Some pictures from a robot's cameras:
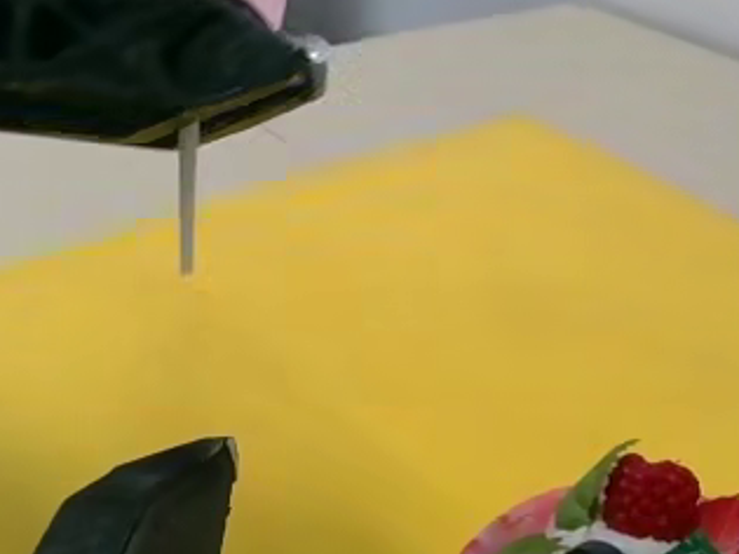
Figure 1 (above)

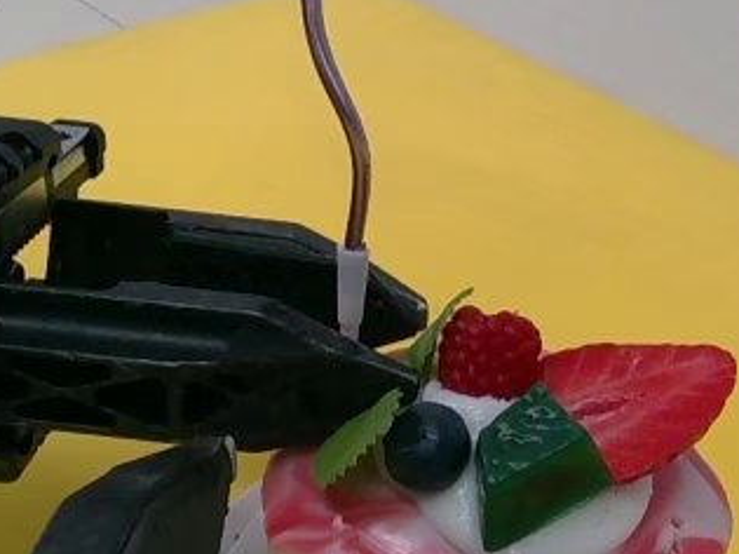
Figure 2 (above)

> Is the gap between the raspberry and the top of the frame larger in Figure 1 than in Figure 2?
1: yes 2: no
1
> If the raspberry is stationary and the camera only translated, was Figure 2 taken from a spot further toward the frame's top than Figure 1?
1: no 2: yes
1
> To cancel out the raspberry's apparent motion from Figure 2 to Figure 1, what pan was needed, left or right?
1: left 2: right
2
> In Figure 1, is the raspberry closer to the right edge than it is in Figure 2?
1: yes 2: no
1
